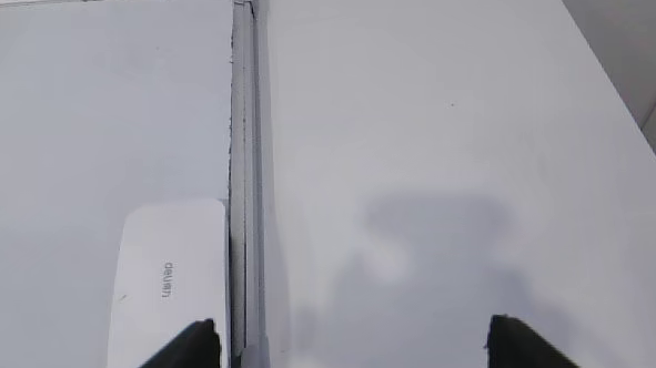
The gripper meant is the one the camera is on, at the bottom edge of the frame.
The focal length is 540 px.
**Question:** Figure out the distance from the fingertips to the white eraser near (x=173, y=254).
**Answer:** Roughly 227mm.

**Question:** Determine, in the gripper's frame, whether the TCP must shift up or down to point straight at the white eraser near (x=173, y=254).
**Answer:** Down.

